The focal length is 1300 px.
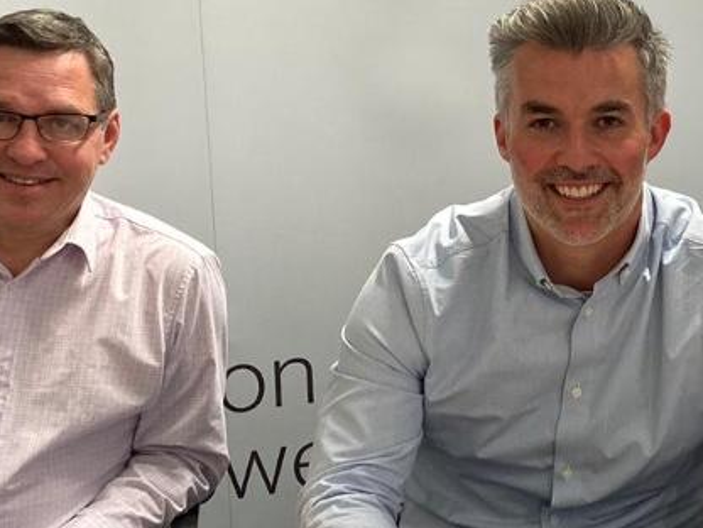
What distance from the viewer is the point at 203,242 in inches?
116

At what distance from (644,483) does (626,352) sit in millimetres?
228

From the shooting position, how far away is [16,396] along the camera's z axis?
238 centimetres

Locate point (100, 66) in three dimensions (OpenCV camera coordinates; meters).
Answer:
(-0.44, -0.35, 2.46)

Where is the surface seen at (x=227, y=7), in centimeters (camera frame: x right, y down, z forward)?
(-25, -54, 283)

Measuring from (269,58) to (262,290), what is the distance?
0.51 metres

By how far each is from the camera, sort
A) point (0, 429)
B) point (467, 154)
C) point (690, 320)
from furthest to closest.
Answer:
point (467, 154) > point (0, 429) > point (690, 320)

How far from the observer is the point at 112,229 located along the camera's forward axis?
2.49m

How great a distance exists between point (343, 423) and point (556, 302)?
1.23 feet

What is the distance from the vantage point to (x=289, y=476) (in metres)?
3.00

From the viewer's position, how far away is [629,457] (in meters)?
2.00

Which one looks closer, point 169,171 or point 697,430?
point 697,430

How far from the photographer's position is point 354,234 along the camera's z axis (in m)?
2.90

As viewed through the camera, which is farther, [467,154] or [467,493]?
[467,154]

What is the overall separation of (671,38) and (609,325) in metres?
1.01

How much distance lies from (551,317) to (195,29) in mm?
1208

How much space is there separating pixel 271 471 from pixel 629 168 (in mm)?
1402

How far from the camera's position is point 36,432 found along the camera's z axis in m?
2.36

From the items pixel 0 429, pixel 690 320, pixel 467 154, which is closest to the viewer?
pixel 690 320

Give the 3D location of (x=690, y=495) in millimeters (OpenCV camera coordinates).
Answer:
(563, 386, 2103)

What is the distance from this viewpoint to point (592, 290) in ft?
6.54

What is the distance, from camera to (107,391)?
7.80ft

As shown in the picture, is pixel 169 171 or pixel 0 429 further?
pixel 169 171
